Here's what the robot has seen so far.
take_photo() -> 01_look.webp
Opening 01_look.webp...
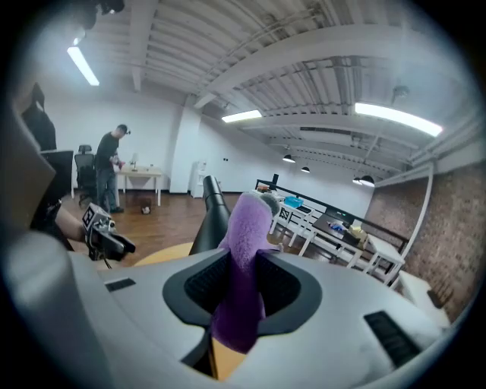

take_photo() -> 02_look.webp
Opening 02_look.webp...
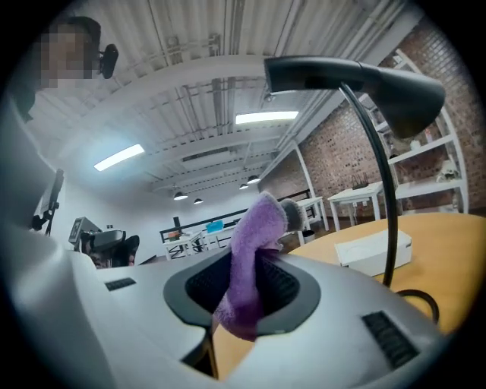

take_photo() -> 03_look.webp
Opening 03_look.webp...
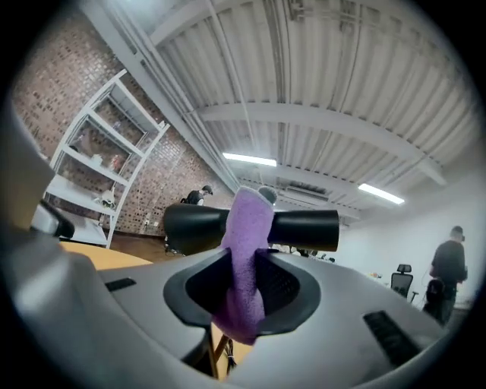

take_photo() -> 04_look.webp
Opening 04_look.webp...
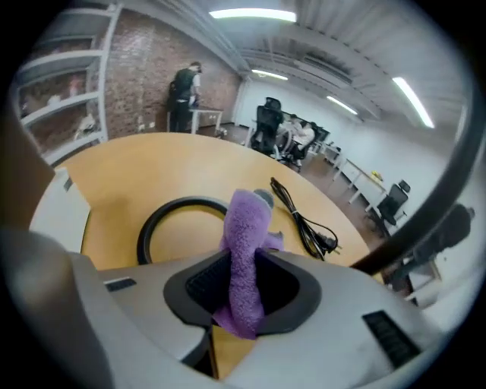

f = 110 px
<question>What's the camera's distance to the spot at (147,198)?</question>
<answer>0.16 meters</answer>
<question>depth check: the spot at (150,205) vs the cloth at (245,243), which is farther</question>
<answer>the spot at (150,205)</answer>
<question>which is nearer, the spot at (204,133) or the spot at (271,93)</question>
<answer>the spot at (204,133)</answer>
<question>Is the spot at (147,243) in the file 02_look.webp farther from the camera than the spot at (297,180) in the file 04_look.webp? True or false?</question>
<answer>true</answer>
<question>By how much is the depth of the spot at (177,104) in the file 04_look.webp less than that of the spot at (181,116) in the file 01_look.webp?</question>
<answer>1.16 meters</answer>
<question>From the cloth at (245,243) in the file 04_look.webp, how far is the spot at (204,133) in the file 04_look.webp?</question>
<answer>3.41 meters</answer>
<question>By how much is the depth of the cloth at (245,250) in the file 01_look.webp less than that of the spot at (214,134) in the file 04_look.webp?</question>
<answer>2.90 meters</answer>
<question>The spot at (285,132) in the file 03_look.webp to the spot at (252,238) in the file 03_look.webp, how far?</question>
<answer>2.30 meters</answer>
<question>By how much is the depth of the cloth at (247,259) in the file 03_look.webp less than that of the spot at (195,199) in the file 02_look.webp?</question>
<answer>4.42 meters</answer>
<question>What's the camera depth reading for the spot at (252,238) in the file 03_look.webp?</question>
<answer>0.09 meters</answer>
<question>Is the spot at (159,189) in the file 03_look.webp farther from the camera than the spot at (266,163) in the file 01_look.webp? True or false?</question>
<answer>false</answer>
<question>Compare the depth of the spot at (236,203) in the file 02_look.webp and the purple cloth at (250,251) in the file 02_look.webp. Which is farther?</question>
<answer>the spot at (236,203) in the file 02_look.webp</answer>
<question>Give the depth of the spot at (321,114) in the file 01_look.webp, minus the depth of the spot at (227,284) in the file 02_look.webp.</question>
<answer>1.91 meters</answer>
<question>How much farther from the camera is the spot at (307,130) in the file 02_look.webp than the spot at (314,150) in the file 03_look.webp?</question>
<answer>0.58 meters</answer>
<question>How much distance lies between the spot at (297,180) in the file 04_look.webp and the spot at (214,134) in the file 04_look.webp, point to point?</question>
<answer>3.25 meters</answer>
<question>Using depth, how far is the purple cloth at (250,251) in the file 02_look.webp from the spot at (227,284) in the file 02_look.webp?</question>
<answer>0.04 meters</answer>
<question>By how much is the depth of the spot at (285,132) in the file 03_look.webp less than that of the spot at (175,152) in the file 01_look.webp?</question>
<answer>0.85 meters</answer>
